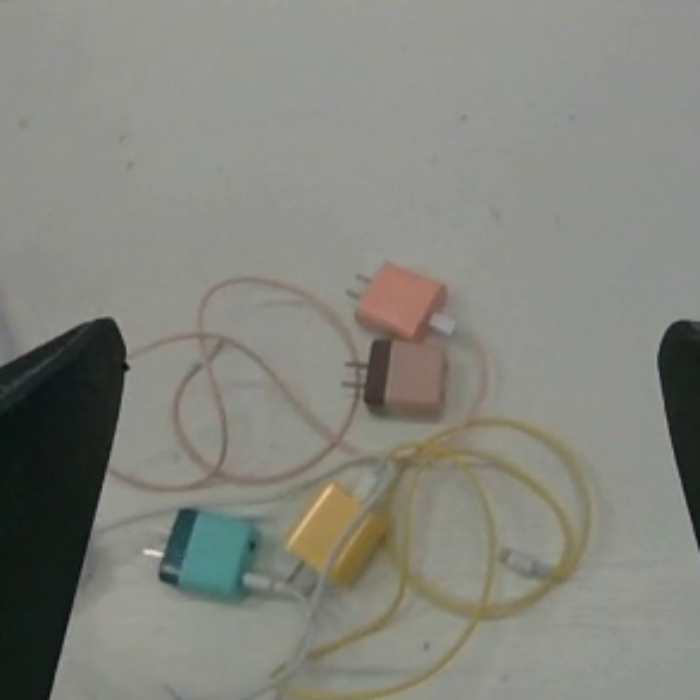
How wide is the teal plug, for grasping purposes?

Close to 1.8 inches.

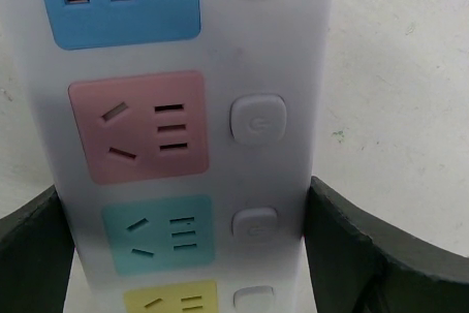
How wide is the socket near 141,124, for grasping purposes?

Close to 1.3 inches.

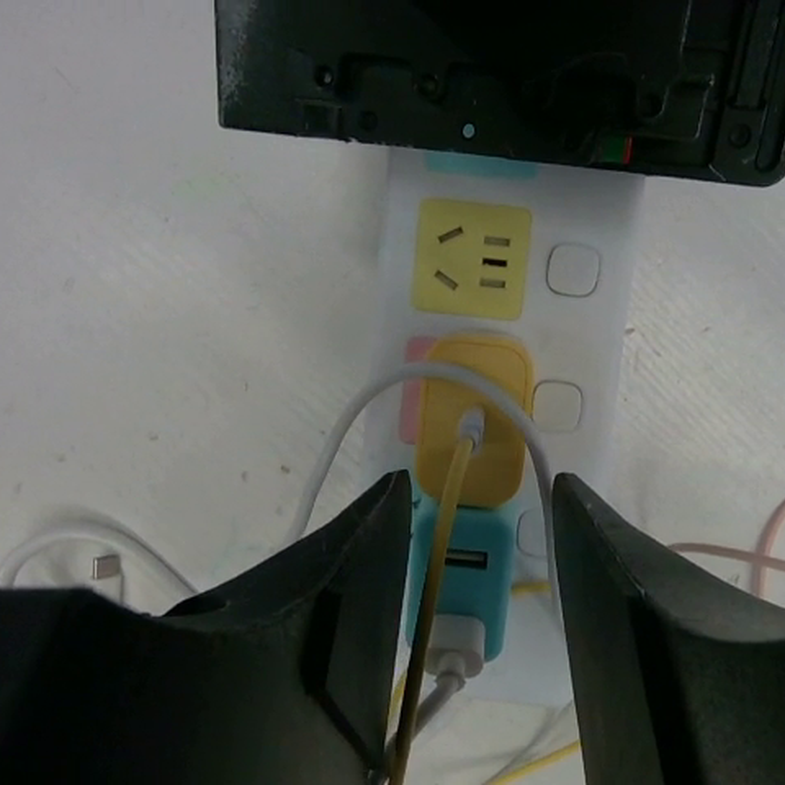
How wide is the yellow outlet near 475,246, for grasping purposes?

Close to 1.3 inches.

